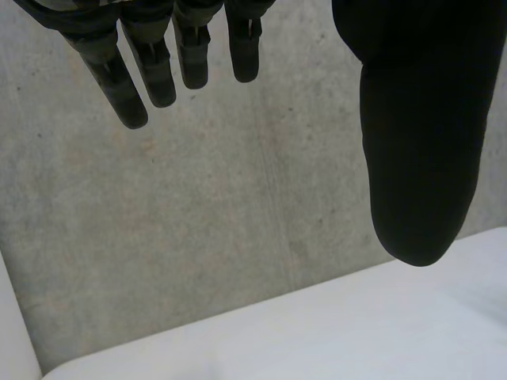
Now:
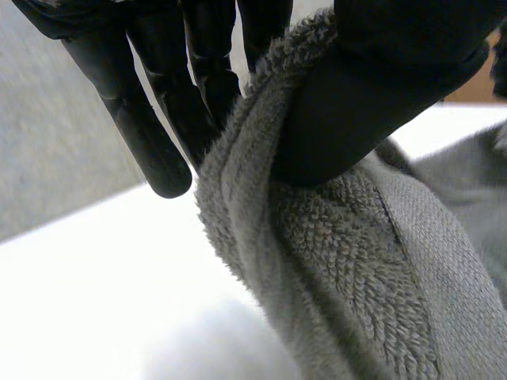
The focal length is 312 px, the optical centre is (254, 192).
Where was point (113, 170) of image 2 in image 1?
[271, 275]
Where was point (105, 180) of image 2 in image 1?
[262, 284]
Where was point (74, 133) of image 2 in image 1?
[246, 240]
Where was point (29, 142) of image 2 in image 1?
[212, 245]
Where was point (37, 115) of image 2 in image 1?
[222, 223]
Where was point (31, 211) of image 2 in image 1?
[200, 304]
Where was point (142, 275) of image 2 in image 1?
out of view
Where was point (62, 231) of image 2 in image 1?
[226, 332]
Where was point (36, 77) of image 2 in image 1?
[229, 193]
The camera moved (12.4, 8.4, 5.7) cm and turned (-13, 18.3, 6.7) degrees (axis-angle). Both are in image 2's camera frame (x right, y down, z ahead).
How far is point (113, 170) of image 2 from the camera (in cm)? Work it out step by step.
Same point in image 1: (271, 275)
Lens distortion: small
Corrected for the turn = (271, 275) rotated by (13, -18.3, -6.7) degrees = (176, 207)
Shift in x = 176 - 113 = 63 px
Pixels from centre = 176 - 254 = -78 px
Depth = (focal length * move right - pixels from centre * move ahead) / shift = (312 * 12.4 - (-78) * 5.7) / 63 = (3868.8 - (-444.6)) / 63 = 4313.4 / 63 = 68.5 cm
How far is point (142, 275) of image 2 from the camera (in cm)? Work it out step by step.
Same point in image 1: out of view, so can't triangulate
Depth ~ 39.0 cm
